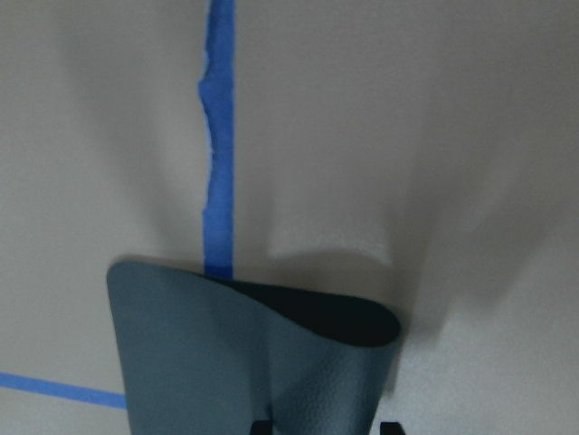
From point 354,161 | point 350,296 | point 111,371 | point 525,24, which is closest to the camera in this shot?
point 525,24

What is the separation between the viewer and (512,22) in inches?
3.77

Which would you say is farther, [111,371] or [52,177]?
[111,371]

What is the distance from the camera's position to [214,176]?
0.126 meters

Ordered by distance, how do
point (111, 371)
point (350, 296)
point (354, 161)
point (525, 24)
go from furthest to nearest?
point (111, 371) → point (350, 296) → point (354, 161) → point (525, 24)

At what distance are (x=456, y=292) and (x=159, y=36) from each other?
0.116m

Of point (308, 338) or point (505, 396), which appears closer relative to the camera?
point (308, 338)

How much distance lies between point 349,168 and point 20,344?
0.161 meters

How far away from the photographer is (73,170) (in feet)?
0.433

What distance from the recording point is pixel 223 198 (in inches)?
5.09

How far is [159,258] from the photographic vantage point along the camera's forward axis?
0.144 metres

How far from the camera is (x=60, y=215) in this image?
5.57 inches

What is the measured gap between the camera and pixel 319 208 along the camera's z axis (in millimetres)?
126

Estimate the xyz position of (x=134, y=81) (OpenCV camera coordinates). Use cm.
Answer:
(-4.3, -3.7, 11.5)

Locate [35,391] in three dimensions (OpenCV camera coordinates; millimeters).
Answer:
(-118, 81, 193)

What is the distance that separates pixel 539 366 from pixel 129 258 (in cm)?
14.7

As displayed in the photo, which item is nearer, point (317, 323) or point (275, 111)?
point (275, 111)

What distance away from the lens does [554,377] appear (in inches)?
5.73

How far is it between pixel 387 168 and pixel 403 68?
2.7 cm

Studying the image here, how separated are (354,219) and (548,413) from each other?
0.109m

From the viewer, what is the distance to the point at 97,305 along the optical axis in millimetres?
160

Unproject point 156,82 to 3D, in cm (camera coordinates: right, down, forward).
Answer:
(-3.7, -3.7, 11.5)

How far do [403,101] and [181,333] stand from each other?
11.0cm
